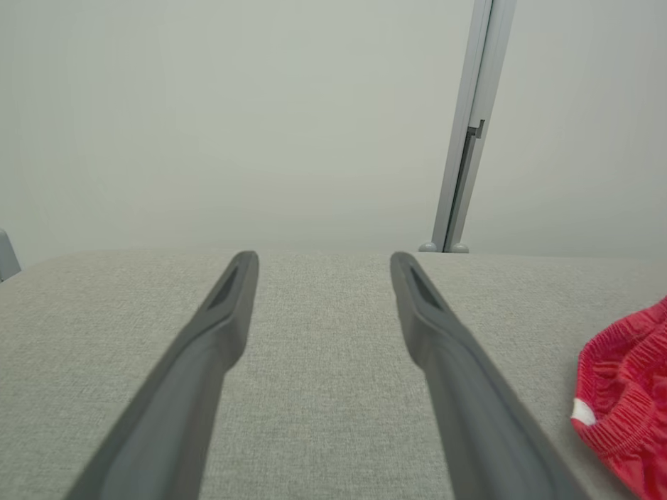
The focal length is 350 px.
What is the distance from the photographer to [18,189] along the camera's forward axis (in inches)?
28.15

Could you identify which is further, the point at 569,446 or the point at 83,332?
the point at 83,332

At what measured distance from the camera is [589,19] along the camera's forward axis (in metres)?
0.56

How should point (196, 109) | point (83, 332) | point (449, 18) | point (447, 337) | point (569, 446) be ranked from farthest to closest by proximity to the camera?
point (196, 109)
point (449, 18)
point (83, 332)
point (569, 446)
point (447, 337)

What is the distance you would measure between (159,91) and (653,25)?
89.5cm

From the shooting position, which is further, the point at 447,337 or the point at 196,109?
the point at 196,109

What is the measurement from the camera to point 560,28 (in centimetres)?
57.1

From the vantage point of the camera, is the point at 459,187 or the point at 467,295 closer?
the point at 467,295

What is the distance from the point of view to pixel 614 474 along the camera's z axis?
7.27 inches

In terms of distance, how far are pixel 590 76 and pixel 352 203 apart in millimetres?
498

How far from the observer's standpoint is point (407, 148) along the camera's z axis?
670 millimetres

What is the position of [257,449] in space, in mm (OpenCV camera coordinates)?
(-46, 121, 211)

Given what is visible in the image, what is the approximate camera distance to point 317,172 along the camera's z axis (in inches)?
27.32

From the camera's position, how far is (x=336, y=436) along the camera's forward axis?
0.719ft

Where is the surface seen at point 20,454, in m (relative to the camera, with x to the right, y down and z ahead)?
(-0.187, 0.123, 0.202)

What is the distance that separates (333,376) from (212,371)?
199mm

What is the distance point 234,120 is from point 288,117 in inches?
4.04

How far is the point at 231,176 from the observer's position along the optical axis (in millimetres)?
700

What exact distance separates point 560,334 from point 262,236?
588 millimetres

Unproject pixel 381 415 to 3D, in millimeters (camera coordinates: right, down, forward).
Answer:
(32, 110, 233)

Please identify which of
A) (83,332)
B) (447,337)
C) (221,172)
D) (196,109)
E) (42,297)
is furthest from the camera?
(221,172)

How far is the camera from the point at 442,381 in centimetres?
6.9

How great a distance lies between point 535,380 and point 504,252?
0.57 meters
